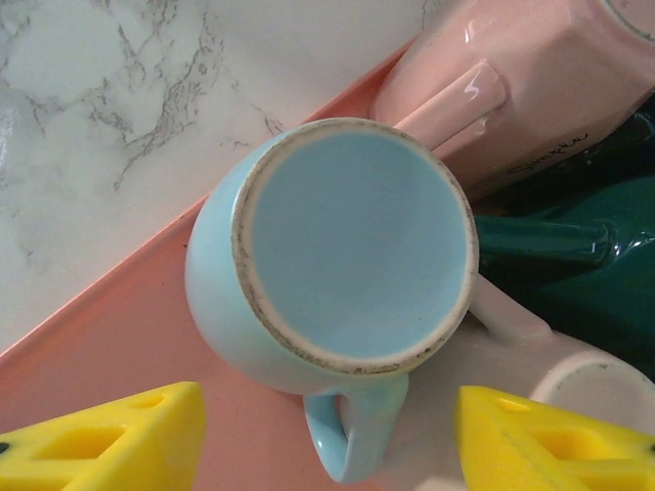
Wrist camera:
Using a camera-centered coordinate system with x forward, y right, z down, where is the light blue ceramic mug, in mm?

(86, 1, 2)

